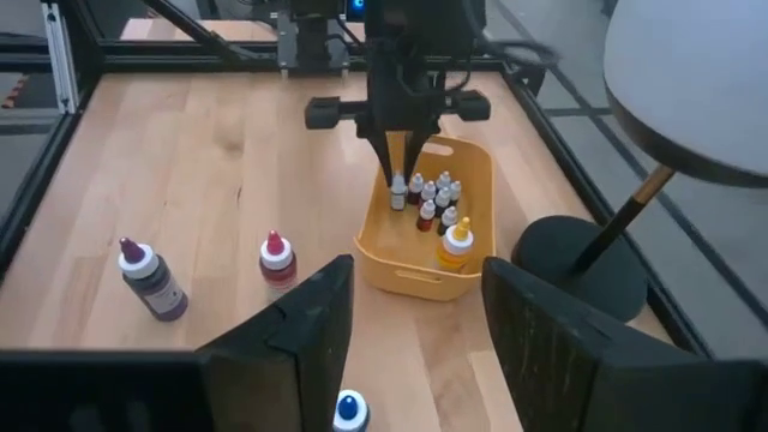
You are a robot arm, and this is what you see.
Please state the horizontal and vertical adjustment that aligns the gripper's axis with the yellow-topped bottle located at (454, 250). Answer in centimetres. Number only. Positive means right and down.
(+5.8, +10.8)
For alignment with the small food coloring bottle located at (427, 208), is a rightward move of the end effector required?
Yep.
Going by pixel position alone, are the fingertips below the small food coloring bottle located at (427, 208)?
Yep.
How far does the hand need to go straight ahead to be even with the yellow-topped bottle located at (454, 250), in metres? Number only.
0.246
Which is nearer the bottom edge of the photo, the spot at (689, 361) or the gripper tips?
The spot at (689, 361).
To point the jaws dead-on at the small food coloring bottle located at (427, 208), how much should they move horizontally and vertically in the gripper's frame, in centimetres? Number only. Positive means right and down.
(+4.3, +10.2)
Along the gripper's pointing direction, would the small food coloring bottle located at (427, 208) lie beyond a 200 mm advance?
Yep.
